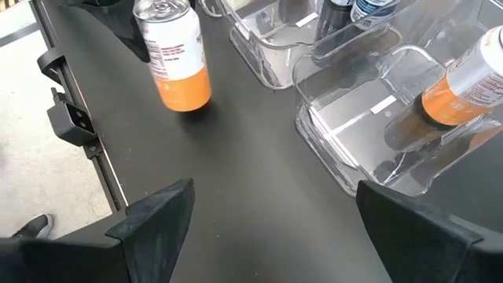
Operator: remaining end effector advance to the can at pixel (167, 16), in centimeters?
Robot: 17.5
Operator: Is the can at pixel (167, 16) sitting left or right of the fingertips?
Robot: left
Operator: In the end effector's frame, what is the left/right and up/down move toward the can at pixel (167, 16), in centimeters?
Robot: left 9.4 / up 8.4
